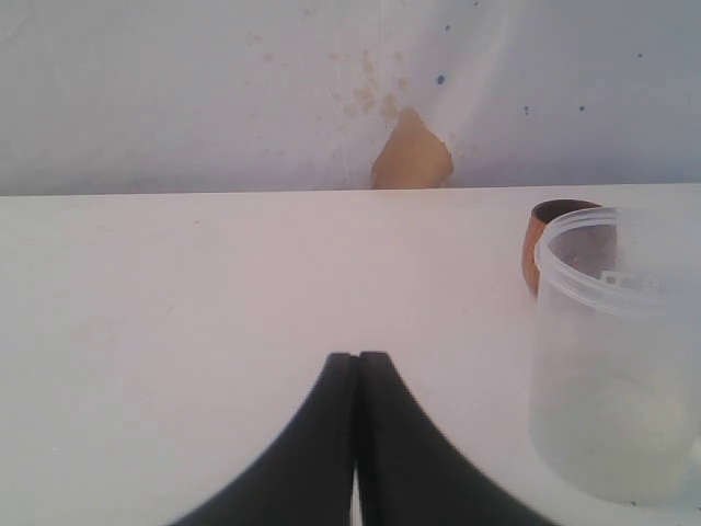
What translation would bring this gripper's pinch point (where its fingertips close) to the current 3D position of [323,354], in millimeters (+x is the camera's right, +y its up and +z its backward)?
(-22, -58, -299)

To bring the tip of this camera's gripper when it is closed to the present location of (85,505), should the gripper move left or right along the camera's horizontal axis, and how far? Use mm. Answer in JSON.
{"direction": "left", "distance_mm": 149}

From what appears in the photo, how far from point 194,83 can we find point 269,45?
0.112 m

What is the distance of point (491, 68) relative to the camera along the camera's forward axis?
695mm

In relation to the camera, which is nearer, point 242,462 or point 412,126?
point 242,462

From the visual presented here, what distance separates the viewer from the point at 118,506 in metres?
0.305

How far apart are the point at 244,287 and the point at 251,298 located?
0.074 ft

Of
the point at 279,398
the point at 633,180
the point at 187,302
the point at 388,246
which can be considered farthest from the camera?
the point at 633,180

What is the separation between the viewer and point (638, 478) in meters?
0.290

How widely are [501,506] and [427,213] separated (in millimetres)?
601

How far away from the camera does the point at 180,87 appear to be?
2.328 feet

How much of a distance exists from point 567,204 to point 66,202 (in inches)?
24.74

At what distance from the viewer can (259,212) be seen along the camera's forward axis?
679mm

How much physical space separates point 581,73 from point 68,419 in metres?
0.670

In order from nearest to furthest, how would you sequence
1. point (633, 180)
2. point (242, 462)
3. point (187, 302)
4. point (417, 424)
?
point (417, 424), point (242, 462), point (187, 302), point (633, 180)

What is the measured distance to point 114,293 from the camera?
511mm

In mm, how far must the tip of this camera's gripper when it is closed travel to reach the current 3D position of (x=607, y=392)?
197

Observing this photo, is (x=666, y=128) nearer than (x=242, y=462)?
No

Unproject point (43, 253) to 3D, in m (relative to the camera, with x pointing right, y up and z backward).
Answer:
(-0.333, -0.016, -0.593)

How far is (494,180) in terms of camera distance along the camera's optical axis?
760 millimetres

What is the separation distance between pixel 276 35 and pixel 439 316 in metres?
0.423

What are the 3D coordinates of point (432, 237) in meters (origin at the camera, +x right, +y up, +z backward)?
(0.092, 0.002, -0.597)

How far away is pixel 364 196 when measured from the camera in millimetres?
717

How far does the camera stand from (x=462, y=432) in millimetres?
344

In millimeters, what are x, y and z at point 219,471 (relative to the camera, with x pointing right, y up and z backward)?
(-77, -138, -323)

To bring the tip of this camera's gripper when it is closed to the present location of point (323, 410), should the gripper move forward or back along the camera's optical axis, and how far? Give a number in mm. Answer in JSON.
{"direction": "back", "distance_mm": 31}
